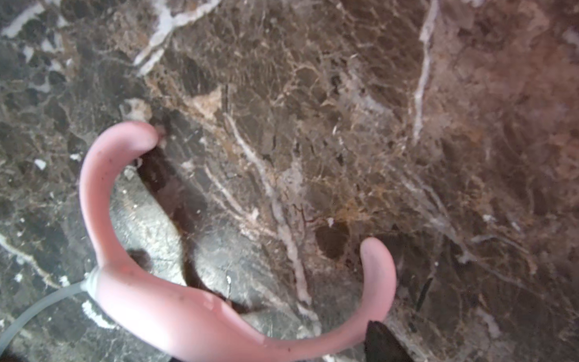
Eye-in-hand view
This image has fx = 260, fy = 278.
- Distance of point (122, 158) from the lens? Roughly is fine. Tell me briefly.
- Maybe 5 inches.
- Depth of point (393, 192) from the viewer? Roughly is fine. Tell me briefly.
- Looks like 5 inches.
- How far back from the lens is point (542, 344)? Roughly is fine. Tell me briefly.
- Looks like 5 inches.
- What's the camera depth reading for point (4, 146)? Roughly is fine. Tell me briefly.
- About 5 inches from the camera.
